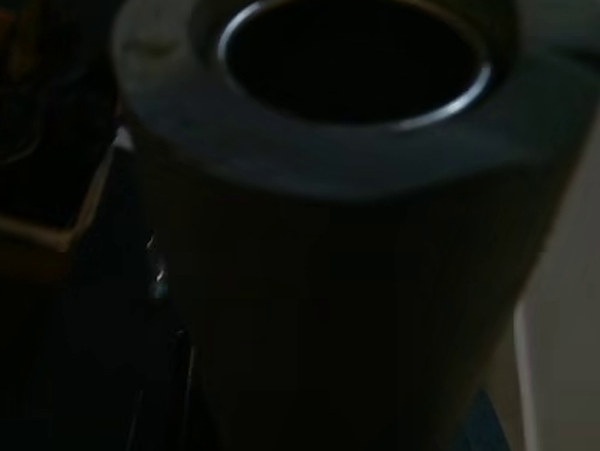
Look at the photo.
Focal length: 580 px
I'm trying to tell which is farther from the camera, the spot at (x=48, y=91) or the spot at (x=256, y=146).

the spot at (x=48, y=91)

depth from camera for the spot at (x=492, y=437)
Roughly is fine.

7 cm

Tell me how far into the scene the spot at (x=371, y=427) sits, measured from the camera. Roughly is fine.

6 cm

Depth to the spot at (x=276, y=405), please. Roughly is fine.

6 cm

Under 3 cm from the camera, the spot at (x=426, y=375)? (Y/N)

N

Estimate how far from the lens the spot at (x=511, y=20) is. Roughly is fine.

5 cm

